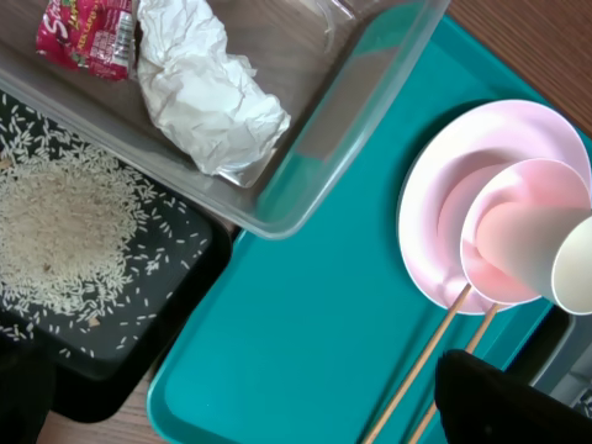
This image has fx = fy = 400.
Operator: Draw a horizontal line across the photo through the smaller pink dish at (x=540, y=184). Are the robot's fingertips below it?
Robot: Yes
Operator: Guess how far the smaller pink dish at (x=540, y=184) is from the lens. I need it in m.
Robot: 0.332 m
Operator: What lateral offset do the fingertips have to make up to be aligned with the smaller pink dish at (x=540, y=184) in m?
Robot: Right by 0.246 m
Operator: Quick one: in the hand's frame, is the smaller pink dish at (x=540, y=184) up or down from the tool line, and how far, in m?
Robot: Down by 0.045 m
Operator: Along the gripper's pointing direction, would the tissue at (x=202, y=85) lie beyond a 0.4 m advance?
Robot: No
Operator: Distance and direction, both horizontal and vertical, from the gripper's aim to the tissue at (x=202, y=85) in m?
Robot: Left by 0.027 m and up by 0.040 m
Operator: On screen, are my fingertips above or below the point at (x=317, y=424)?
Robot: Above
